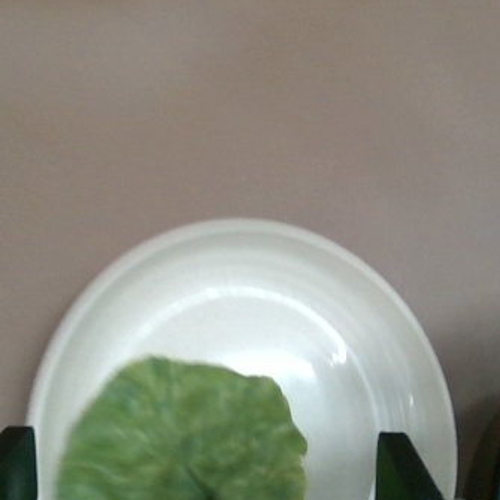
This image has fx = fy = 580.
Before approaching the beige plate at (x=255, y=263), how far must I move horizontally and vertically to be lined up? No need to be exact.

2 cm to the right; 4 cm up

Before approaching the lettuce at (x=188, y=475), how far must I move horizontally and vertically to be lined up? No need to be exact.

1 cm to the left; 5 cm down

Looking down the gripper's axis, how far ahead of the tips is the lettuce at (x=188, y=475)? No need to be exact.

approx. 8 cm

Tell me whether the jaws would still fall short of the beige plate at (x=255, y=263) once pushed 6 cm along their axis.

yes

